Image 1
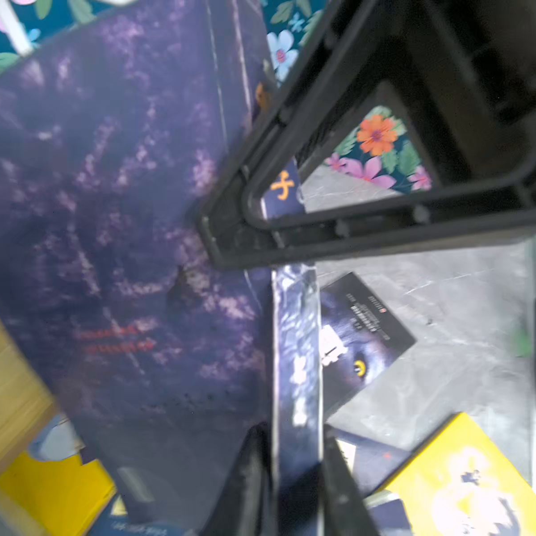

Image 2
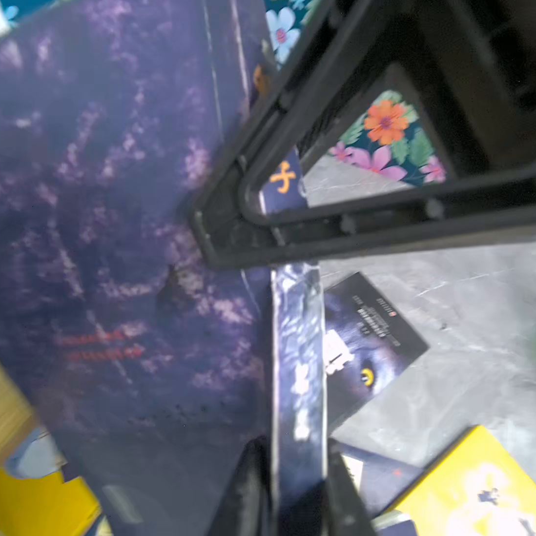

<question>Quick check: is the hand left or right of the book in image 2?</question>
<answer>left</answer>
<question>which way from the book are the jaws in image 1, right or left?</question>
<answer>left</answer>
